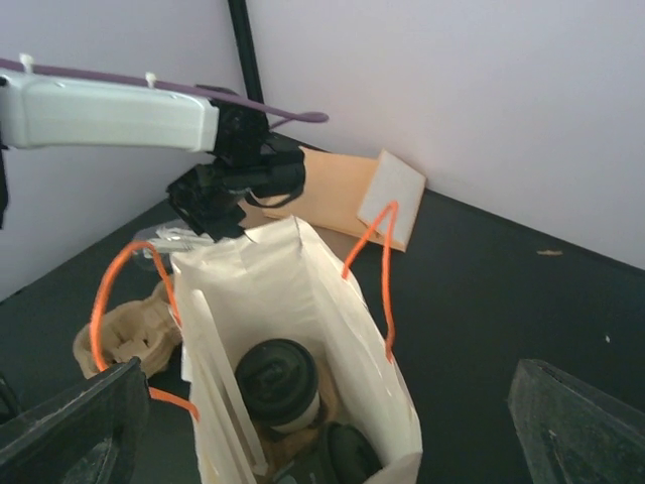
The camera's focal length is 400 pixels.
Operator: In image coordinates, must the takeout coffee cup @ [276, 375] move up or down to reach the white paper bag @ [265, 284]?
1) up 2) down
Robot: 1) up
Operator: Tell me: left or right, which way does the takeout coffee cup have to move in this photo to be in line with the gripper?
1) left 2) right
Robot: 2) right
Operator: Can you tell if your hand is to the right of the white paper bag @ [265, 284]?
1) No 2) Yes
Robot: 2) Yes
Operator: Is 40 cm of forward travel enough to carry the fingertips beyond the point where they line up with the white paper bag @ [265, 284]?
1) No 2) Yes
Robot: 2) Yes
